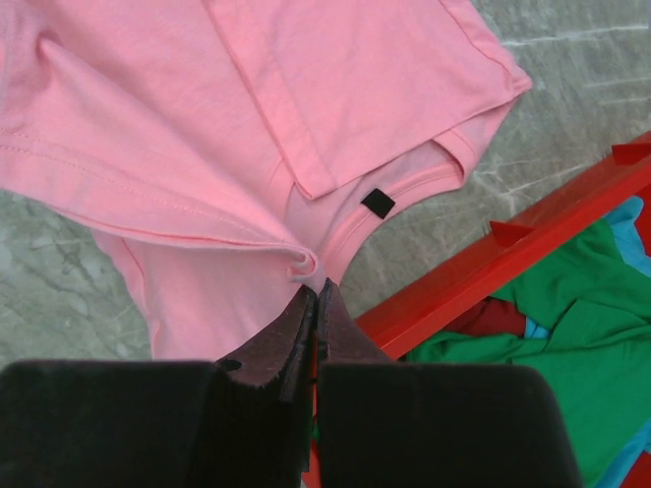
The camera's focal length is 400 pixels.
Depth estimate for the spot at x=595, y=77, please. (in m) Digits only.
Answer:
0.348
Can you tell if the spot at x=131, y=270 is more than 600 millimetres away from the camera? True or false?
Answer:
False
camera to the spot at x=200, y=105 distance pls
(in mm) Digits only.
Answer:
248
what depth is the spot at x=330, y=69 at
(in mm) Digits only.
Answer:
271
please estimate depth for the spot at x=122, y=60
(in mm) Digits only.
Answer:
230
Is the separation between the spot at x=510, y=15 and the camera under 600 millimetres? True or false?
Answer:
True
